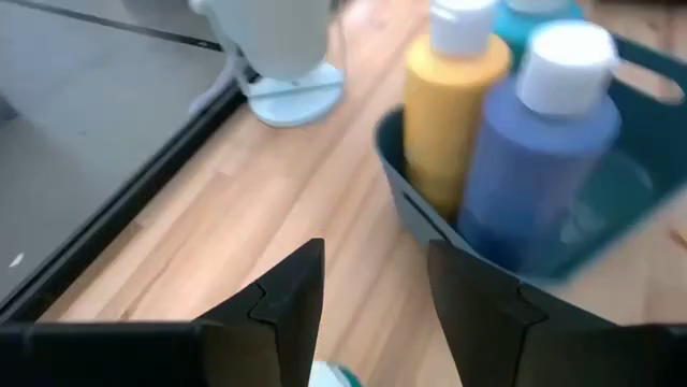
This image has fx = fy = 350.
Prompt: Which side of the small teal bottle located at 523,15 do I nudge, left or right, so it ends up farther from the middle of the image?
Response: Left

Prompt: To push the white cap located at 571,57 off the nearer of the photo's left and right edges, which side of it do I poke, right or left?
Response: Left

